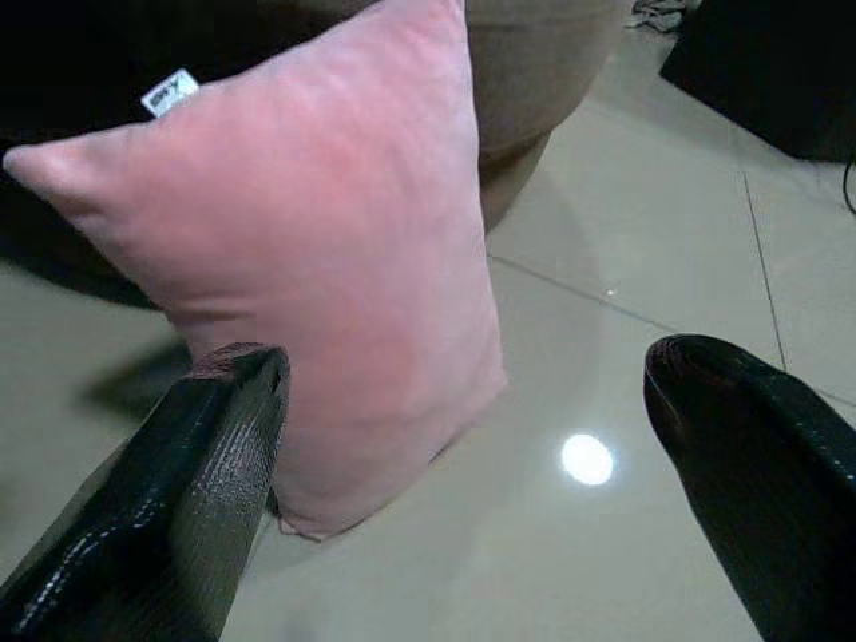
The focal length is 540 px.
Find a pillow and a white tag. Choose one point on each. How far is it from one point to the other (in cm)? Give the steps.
Pillow: pixel (296, 210), depth ≈ 30.9 cm
White tag: pixel (179, 86), depth ≈ 30.9 cm
Offset across the image ≈ 9.8 cm
Depth offset = 30.9 - 30.9 = 0.0 cm
Distance = √(offset across the image² + depth offset²) = √(9.8² + 0.0²) = 9.8 cm
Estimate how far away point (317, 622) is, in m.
0.463
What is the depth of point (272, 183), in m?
0.303
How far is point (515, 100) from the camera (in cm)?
51.8
